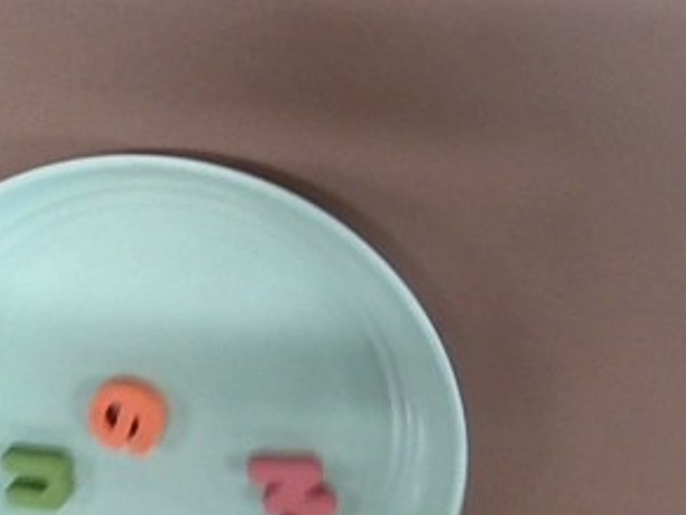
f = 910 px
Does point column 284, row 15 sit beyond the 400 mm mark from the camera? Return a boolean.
false
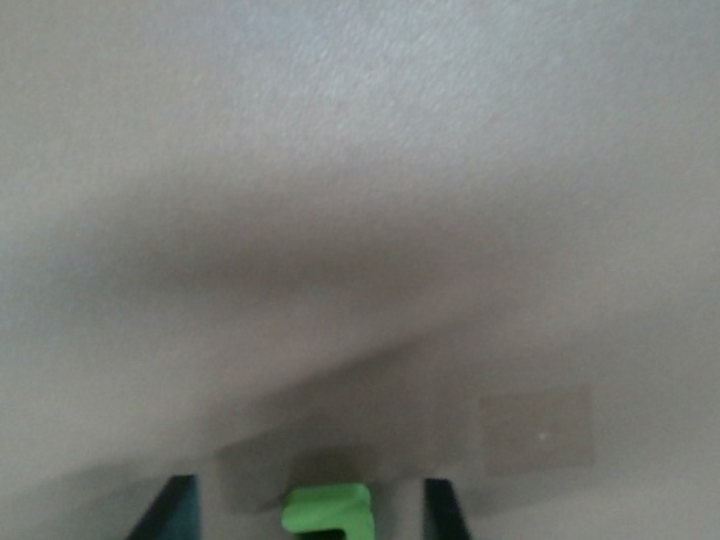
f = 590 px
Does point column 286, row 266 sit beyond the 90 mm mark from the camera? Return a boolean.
true
